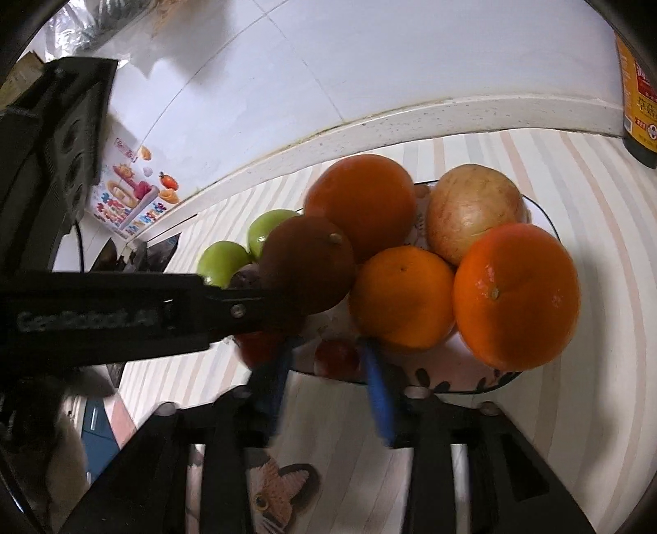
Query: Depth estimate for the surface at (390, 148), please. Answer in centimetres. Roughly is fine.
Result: 29
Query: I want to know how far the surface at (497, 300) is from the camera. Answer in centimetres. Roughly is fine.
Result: 8
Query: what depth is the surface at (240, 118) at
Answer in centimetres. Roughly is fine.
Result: 31
